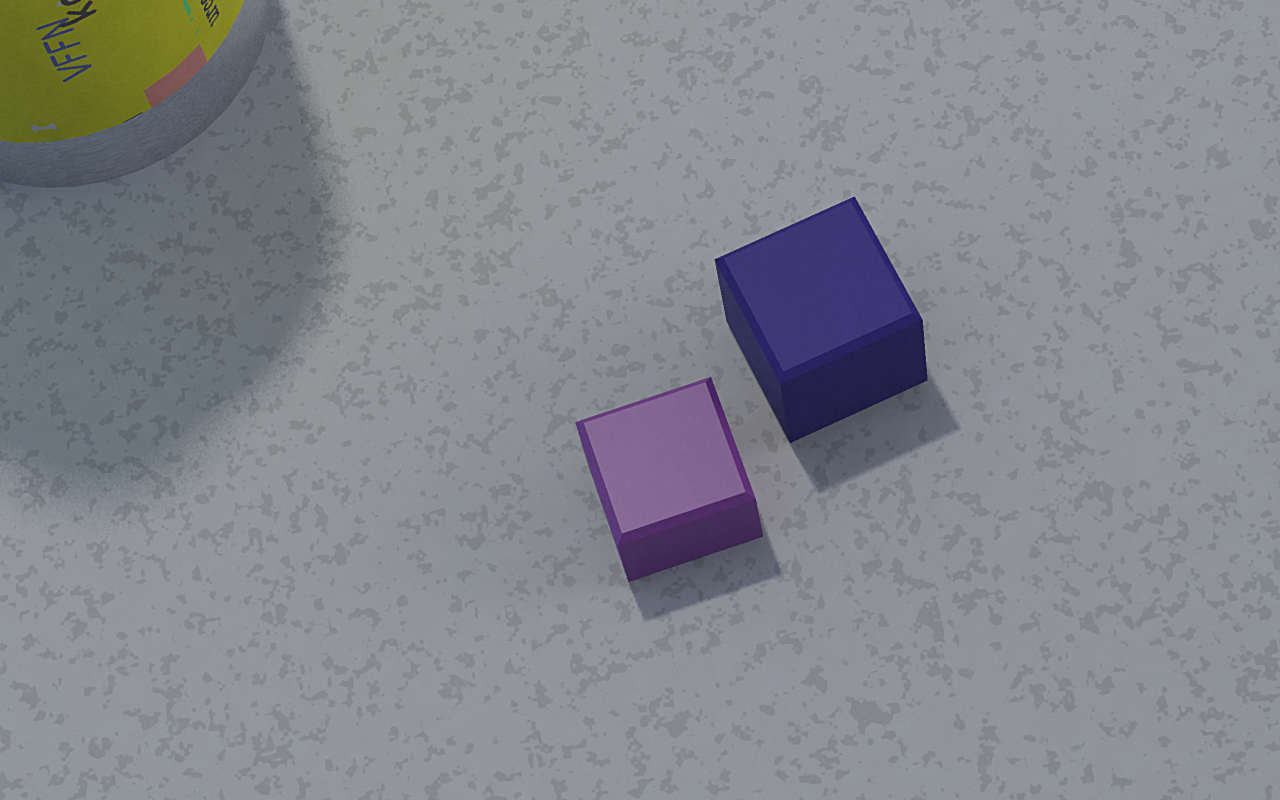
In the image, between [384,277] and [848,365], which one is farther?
[384,277]

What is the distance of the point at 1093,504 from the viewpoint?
0.535m

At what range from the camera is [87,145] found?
0.566m

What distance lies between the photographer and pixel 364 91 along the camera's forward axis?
22.79 inches

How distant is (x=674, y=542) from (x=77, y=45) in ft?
0.387

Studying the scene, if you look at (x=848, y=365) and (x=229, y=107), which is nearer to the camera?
(x=848, y=365)

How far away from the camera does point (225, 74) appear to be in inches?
22.61

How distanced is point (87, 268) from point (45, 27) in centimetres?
5.0

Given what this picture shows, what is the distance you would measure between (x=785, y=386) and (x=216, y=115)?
0.373 ft

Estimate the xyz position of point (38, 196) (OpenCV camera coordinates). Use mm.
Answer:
(-97, -33, 577)

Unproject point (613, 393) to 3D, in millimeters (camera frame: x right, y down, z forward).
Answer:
(-4, -1, 551)

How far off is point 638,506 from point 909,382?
0.049 metres

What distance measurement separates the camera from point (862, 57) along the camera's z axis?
1.875 feet

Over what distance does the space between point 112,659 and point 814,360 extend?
11.6cm

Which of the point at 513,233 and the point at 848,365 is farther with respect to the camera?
the point at 513,233

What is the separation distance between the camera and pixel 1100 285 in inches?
21.65

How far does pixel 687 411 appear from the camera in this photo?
53.0cm

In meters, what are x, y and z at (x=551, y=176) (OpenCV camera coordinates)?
(-0.014, -0.036, 0.568)

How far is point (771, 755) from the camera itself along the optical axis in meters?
0.523

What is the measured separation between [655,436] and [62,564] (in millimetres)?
95

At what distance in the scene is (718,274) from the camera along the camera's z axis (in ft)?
1.763
